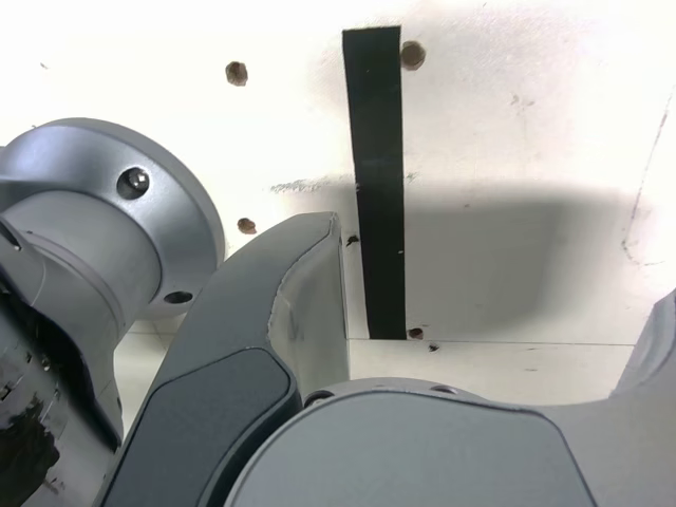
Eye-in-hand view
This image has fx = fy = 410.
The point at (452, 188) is 0 inches above the work surface.
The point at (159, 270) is 1 inch above the work surface.
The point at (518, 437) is 5 inches above the work surface.
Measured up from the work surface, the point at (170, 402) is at 5 inches.
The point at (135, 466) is 5 inches above the work surface.
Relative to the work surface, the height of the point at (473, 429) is 5 inches.
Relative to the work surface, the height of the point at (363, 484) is 5 inches.
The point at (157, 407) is 5 inches above the work surface.
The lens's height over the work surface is 6 inches.
